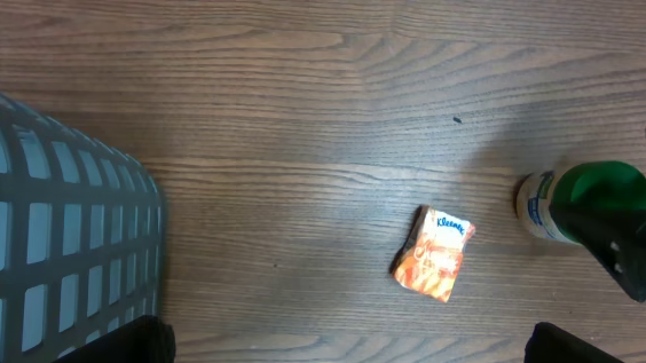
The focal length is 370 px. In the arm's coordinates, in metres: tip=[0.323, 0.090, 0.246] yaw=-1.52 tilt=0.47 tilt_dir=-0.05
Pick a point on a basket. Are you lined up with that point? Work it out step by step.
Basket: at (58, 229)
Spot straight below the gripper: (332, 246)
Gap right in the image ≈ -0.128 m
Gap up in the image ≈ 0.023 m
Image right, in the arm's axes = (cos(yaw), sin(yaw)) = (cos(-1.52), sin(-1.52)) = (0.051, -0.999)
Image up, in the arm's axes = (-sin(yaw), cos(yaw)) = (0.999, 0.051)
Move = gap right * image right + gap up * image up = -0.128 * (0.051, -0.999) + 0.023 * (0.999, 0.051) = (0.016, 0.129) m
New position = tip + move = (0.323, 0.090) + (0.016, 0.129) = (0.339, 0.219) m
Distance to move = sqrt(0.016^2 + 0.129^2) = 0.130 m
Lined up (within 0.02 m)? 0.130 >= 0.02, so no
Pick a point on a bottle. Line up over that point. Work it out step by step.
Bottle: at (593, 188)
Spot straight below the gripper: (332, 246)
Gap right in the image ≈ 0.193 m
Gap up in the image ≈ 0.051 m
Image right, in the arm's axes = (cos(yaw), sin(yaw)) = (cos(-1.52), sin(-1.52)) = (0.051, -0.999)
Image up, in the arm's axes = (-sin(yaw), cos(yaw)) = (0.999, 0.051)
Move = gap right * image right + gap up * image up = 0.193 * (0.051, -0.999) + 0.051 * (0.999, 0.051) = (0.061, -0.190) m
New position = tip + move = (0.323, 0.090) + (0.061, -0.190) = (0.384, -0.100) m
Distance to move = sqrt(0.061^2 + (-0.190)^2) = 0.200 m
Lined up to begin with (within 0.02 m)? 0.200 >= 0.02, so no
